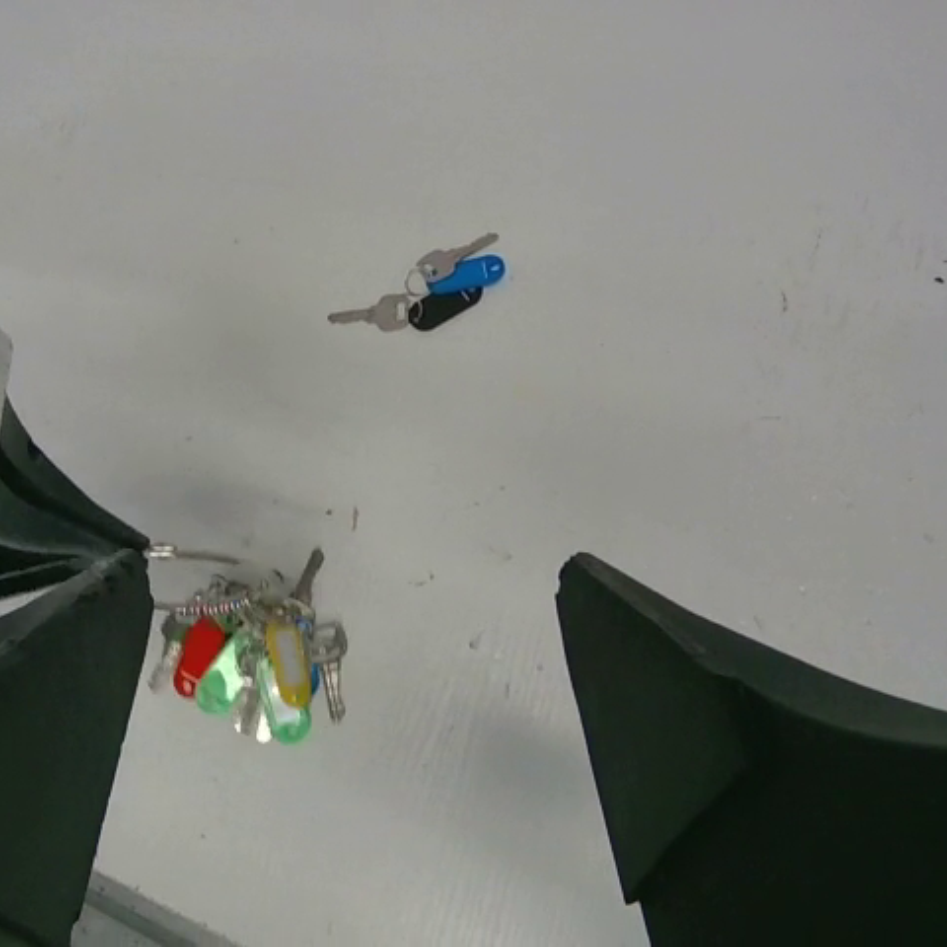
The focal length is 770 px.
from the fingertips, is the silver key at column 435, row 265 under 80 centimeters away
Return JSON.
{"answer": true}
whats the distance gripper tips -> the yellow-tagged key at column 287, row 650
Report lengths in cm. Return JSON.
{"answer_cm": 27.4}
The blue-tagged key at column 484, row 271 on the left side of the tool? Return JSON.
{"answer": false}
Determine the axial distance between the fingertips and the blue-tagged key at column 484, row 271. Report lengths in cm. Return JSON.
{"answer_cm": 31.3}
